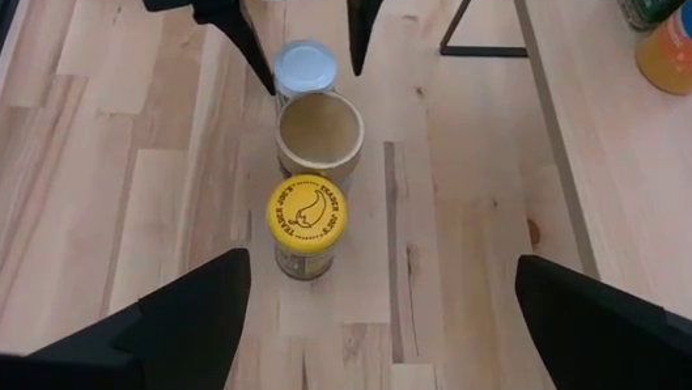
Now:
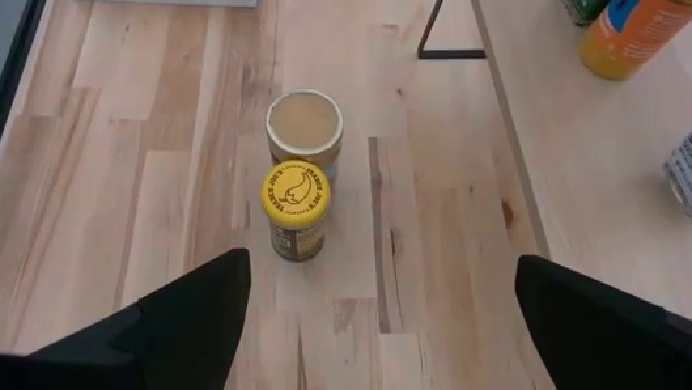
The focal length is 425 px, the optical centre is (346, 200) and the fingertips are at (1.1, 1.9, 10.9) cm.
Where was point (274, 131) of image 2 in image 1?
[284, 140]
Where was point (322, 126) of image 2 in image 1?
[340, 137]
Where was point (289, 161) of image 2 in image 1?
[301, 176]
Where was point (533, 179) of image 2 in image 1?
[581, 197]
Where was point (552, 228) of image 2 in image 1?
[601, 251]
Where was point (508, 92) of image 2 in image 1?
[555, 100]
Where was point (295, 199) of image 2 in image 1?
[306, 222]
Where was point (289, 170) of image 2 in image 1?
[301, 187]
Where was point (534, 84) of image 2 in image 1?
[586, 95]
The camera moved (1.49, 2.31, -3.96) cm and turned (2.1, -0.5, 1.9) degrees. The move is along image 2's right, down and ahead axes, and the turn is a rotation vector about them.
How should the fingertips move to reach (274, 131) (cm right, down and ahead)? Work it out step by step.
Same point in image 1: (284, 140)
Lens distortion: small
Corrected for the turn = (284, 140) rotated by (-2.1, 0.5, -1.9) degrees = (286, 158)
Shift in y = 158 - 131 = 27 px
Pixels from centre = 158 - 200 = -42 px
Depth = (focal length · move down - pixels from centre · move ahead) / shift = (425 · 2.31 - (-42) · (-3.96)) / 27 = (981.75 - 166.32) / 27 = 815.43 / 27 = 30.2 cm
Right of the camera = (x - centre x) · depth / focal length = (274 - 346) · 30.2 / 425 = -5.1 cm
Down from the camera = (y - centre y) · depth / focal length = (131 - 200) · 30.2 / 425 = -4.9 cm
From the fingertips = (right, down, depth) - fingertips = (-5.1, -4.9, 30.2) - (1.1, 1.9, 10.9) = (-6.2, -6.8, 19.3) cm
Is that point where the fingertips would close? no
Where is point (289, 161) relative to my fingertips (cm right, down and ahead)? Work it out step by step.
Same point in image 1: (301, 176)
Lens distortion: small
Corrected for the turn = (301, 176) rotated by (-2.1, 0.5, -1.9) degrees = (304, 193)
Shift in y = 193 - 161 = 32 px
Pixels from centre = 193 - 200 = -7 px
Depth = (focal length · move down - pixels from centre · move ahead) / shift = (425 · 2.31 - (-7) · (-3.96)) / 32 = (981.75 - 27.72) / 32 = 954.03 / 32 = 29.8 cm
Right of the camera = (x - centre x) · depth / focal length = (289 - 346) · 29.8 / 425 = -4.0 cm
Down from the camera = (y - centre y) · depth / focal length = (161 - 200) · 29.8 / 425 = -2.7 cm
From the fingertips = (right, down, depth) - fingertips = (-4.0, -2.7, 29.8) - (1.1, 1.9, 10.9) = (-5.1, -4.6, 18.9) cm
Is that point where the fingertips would close? no
